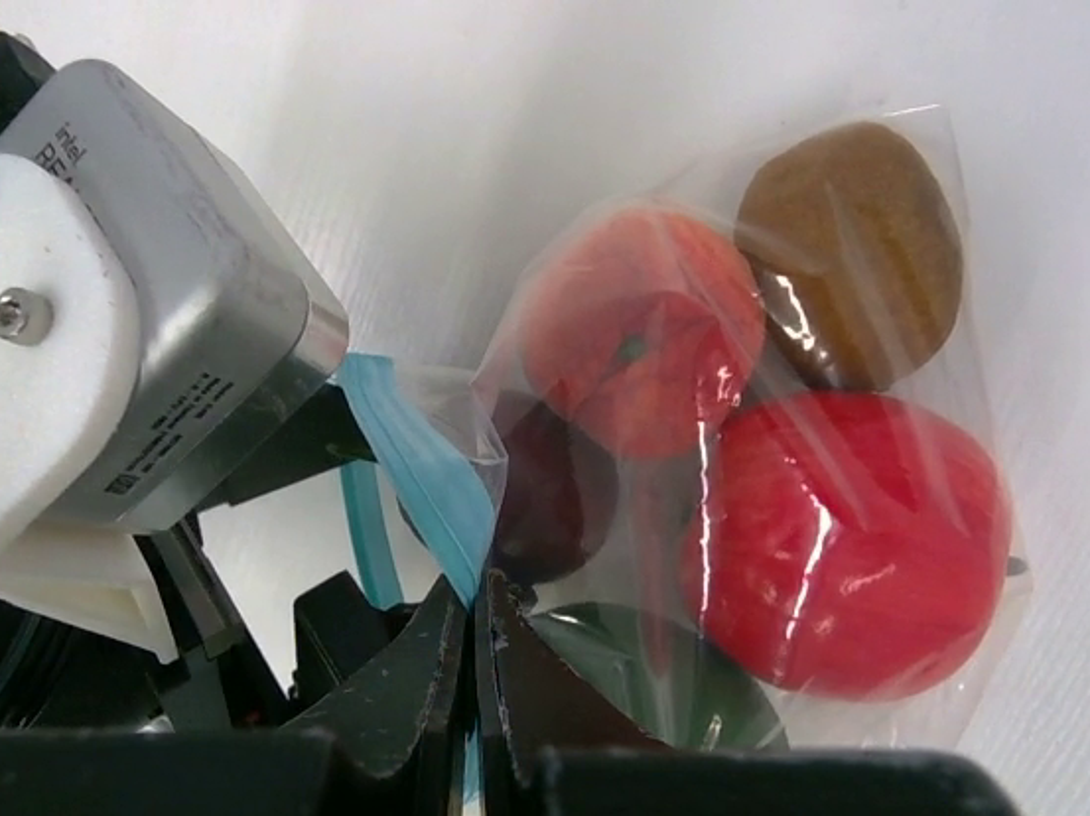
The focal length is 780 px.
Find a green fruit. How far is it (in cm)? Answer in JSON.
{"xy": [690, 698], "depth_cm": 20.5}
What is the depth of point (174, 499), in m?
0.101
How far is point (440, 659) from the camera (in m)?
0.098
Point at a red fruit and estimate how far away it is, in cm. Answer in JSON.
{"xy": [842, 562], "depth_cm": 17.4}
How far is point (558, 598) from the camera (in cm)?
21.4
